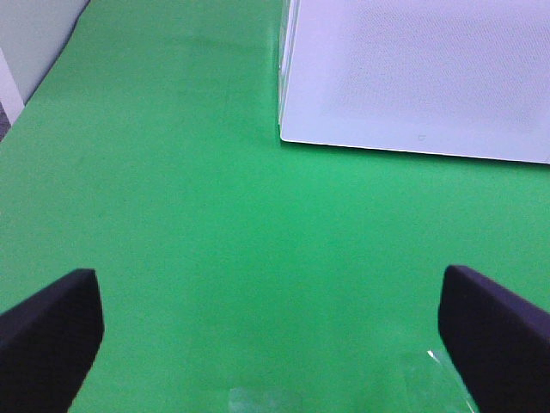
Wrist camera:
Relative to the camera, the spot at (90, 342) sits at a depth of 4in.
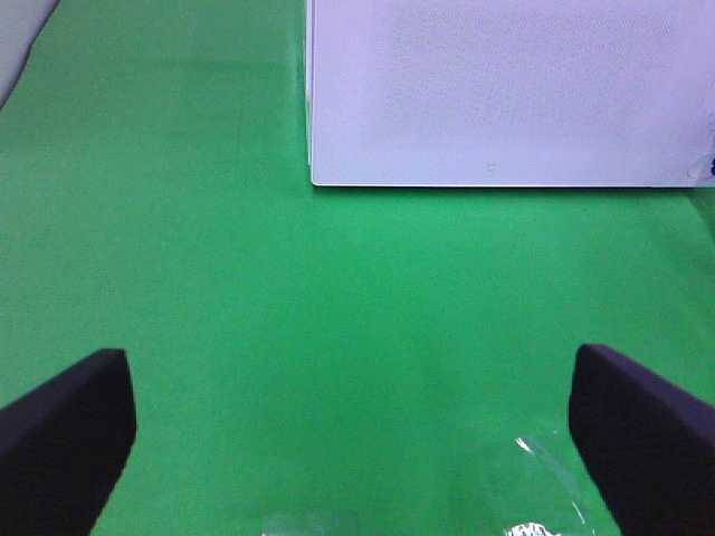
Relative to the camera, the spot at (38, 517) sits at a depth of 3in.
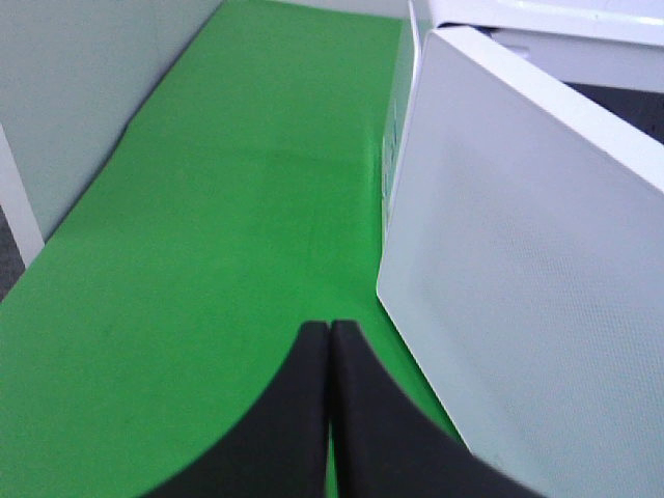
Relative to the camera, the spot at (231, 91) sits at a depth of 30in.
